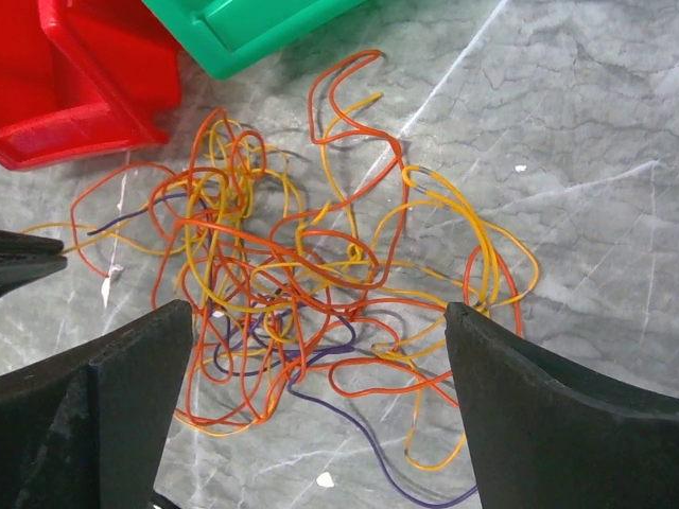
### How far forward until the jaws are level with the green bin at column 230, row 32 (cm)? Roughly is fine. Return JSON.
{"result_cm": 11}

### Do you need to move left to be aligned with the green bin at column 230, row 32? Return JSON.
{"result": true}

